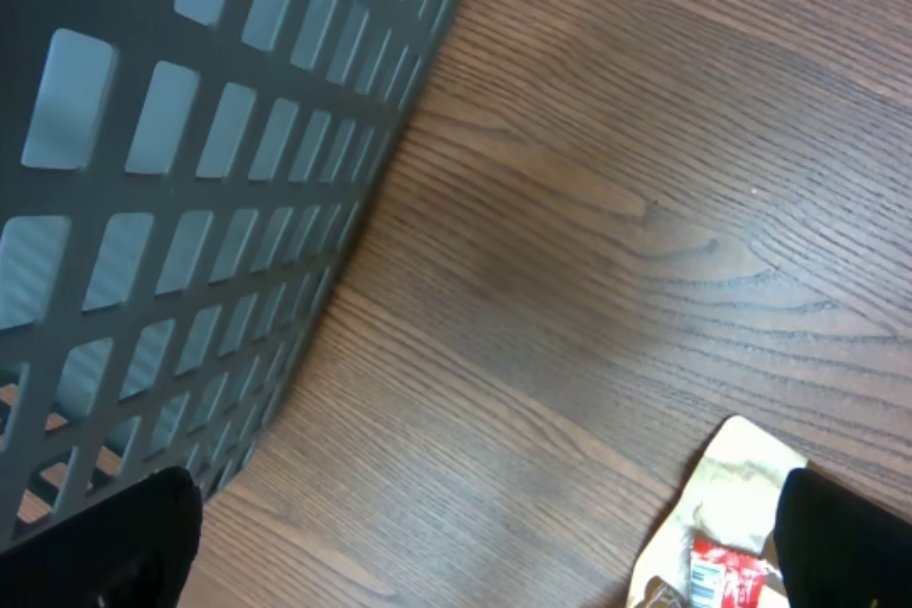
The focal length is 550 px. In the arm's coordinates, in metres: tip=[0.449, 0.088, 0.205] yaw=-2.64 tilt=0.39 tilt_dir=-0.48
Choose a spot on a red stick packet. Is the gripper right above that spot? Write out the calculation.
Red stick packet: pixel (727, 571)
Spot straight below the gripper: (565, 318)
Offset right in the picture ≈ 0.092 m
Offset up in the picture ≈ -0.135 m
Picture right, in the arm's axes = (cos(yaw), sin(yaw)) = (cos(-2.64), sin(-2.64)) = (-0.877, -0.481)
Picture up, in the arm's axes = (-sin(yaw), cos(yaw)) = (0.481, -0.877)
Move = offset right × picture right + offset up × picture up = 0.092 × (-0.877, -0.481) + (-0.135) × (0.481, -0.877) = (-0.146, 0.074) m
New position = tip + move = (0.449, 0.088) + (-0.146, 0.074) = (0.303, 0.162) m
Distance to move = √((-0.146)² + 0.074²) = 0.164 m
Lined up (within 0.02 m)? 0.164 ≥ 0.02, so no
